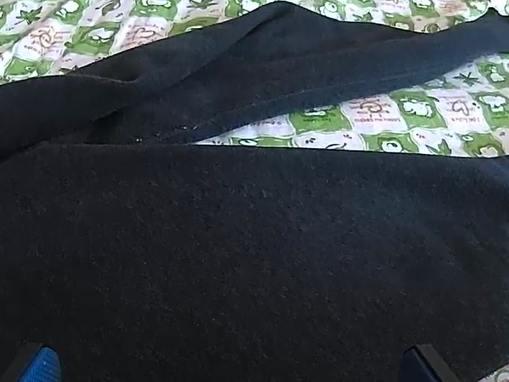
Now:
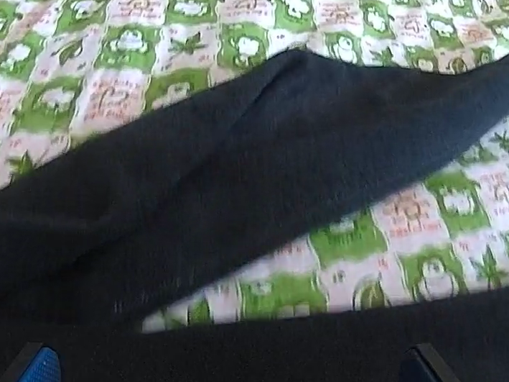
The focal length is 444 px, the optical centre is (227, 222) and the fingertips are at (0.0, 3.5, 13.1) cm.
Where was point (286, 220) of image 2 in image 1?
[268, 99]
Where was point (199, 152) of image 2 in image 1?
[206, 53]
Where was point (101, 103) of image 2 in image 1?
[134, 37]
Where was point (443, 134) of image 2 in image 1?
[403, 60]
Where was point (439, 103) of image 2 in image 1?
[402, 40]
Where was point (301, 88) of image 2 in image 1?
[289, 30]
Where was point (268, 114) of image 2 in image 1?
[261, 45]
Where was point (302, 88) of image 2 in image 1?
[290, 31]
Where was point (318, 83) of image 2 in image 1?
[303, 28]
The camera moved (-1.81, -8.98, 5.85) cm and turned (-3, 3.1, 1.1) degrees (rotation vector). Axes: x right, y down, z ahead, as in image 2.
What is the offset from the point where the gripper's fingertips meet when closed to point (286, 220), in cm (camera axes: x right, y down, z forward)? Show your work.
Match in image 1: (268, 99)
Lens distortion: small
Without the rotation = (268, 99) rotated by (3, -3.1, -1.1) degrees = (242, 73)
Shift in y = 73 - 220 = -147 px
Pixels from centre = 73 - 222 = -149 px
Depth = (focal length * move down - pixels from centre * move ahead) / shift = (444 * (-8.98) - (-149) * 5.85) / (-147) = (-3987.12 - (-871.65)) / (-147) = -3115.47 / (-147) = 21.2 cm
Right of the camera = (x - centre x) * depth / focal length = (286 - 227) * 21.2 / 444 = 2.8 cm
Down from the camera = (y - centre y) * depth / focal length = (220 - 222) * 21.2 / 444 = -0.1 cm
Offset = (right, down, depth) - fingertips = (2.8, -0.1, 21.2) - (0.0, 3.5, 13.1) = (2.8, -3.6, 8.1) cm
Is that point where the fingertips would close? no
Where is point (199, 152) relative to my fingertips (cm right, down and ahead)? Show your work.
Match in image 1: (206, 53)
Lens distortion: too large to triangulate
Depth by eye ~ 21.4 cm
Right of the camera = (x - centre x) * depth / focal length = (199 - 227) * 21.4 / 444 = -1.3 cm
Down from the camera = (y - centre y) * depth / focal length = (152 - 222) * 21.4 / 444 = -3.4 cm
Offset = (right, down, depth) - fingertips = (-1.3, -3.4, 21.4) - (0.0, 3.5, 13.1) = (-1.3, -6.9, 8.3) cm
Is that point where the fingertips would close? no
